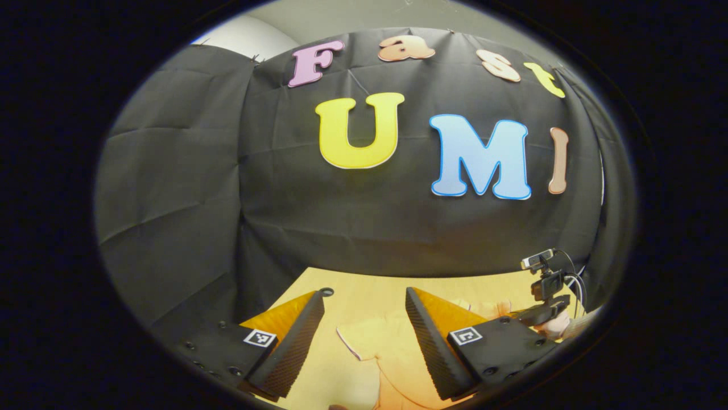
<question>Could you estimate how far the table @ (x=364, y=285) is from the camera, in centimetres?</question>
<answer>64.8 cm</answer>
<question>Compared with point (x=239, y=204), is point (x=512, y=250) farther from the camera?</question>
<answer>No</answer>
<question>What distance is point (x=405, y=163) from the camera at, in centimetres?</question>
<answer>61.8 cm</answer>
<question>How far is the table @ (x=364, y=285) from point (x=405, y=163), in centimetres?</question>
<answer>53.8 cm</answer>
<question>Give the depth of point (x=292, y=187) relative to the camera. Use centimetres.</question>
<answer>72.0 cm</answer>
